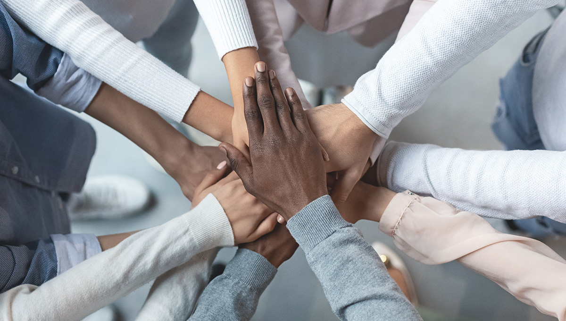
Operator: From the white sneaker at x=108, y=198, how far is the ribbed cuff at x=316, y=223?
A. 0.655 metres B. 0.142 metres C. 0.305 metres
Robot: A
Operator: From the rolled-up sleeve cuff at x=70, y=87, how far is the surface at x=107, y=275?
A. 0.569 metres B. 0.298 metres
Robot: B
Operator: From the surface at x=145, y=74, how far is the surface at x=63, y=65?
A. 0.121 metres B. 0.031 metres C. 0.061 metres D. 0.016 metres
Robot: A
Operator: Please tell me whether the surface at x=107, y=275 or the white sneaker at x=108, y=198 is farther from the camera.
A. the white sneaker at x=108, y=198 B. the surface at x=107, y=275
Robot: A
